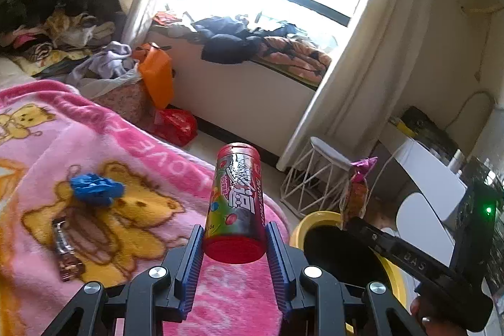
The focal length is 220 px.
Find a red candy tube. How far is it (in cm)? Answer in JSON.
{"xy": [236, 201], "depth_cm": 11.9}
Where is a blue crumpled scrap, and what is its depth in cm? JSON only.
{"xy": [96, 189], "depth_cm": 23.9}
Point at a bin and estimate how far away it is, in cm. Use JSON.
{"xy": [318, 220], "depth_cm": 38.0}
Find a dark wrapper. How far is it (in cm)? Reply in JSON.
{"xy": [65, 252], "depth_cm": 17.3}
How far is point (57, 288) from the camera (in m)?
0.144
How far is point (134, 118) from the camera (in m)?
1.354
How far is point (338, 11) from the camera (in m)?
1.455
